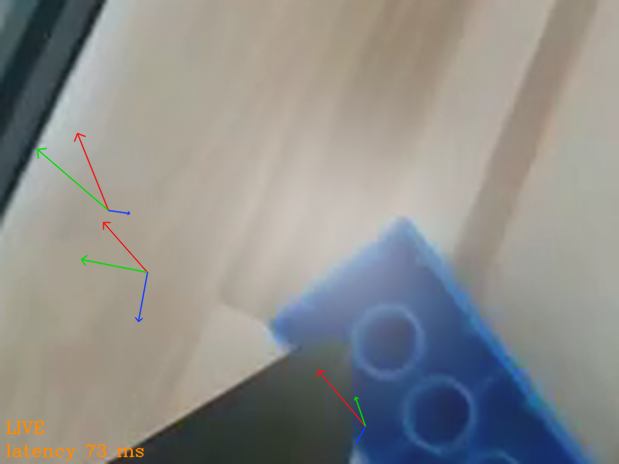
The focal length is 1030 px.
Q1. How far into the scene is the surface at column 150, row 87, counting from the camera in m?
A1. In camera coordinates, the surface at column 150, row 87 has a depth of 0.234 m.

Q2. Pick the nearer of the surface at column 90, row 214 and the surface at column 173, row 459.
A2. Comparing the surface at column 90, row 214 with the surface at column 173, row 459, the nearer to the camera is the surface at column 173, row 459.

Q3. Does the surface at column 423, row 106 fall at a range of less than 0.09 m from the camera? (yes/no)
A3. no

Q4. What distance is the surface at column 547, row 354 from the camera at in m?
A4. The camera's distance to the surface at column 547, row 354 comes out to 0.193 m.

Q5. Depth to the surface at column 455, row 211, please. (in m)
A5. Seen from the camera, the surface at column 455, row 211 lies at a depth of 0.205 m.

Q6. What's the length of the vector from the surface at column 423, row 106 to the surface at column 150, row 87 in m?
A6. A string stretched from the surface at column 423, row 106 to the surface at column 150, row 87 would measure 0.062 m.

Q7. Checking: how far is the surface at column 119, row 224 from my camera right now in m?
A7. The camera's distance to the surface at column 119, row 224 comes out to 0.229 m.

